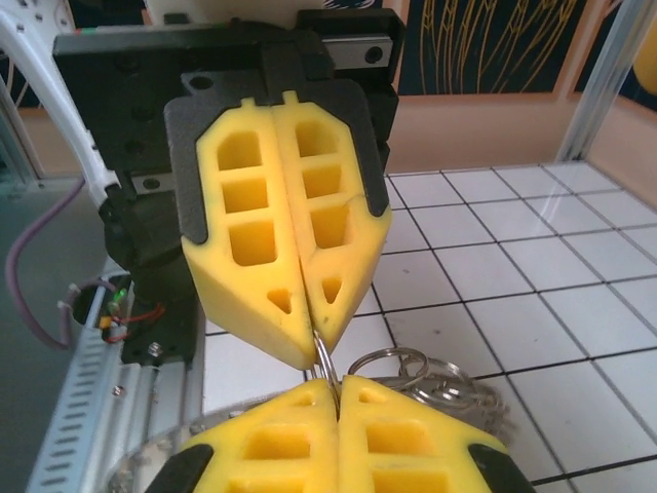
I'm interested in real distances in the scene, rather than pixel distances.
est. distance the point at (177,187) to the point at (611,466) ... 42.2 cm
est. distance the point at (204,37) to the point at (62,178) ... 68.7 cm
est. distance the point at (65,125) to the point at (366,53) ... 33.3 cm
